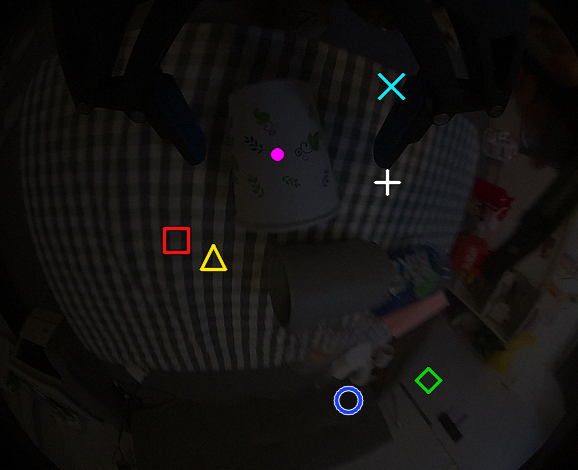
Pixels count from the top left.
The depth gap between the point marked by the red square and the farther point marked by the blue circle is 25 inches.
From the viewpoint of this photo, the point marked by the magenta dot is 4 inches away.
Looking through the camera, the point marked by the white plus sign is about 8 inches away.
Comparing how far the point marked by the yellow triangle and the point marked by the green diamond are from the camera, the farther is the point marked by the green diamond.
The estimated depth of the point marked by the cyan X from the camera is 7 inches.
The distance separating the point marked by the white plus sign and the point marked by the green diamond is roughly 62 inches.
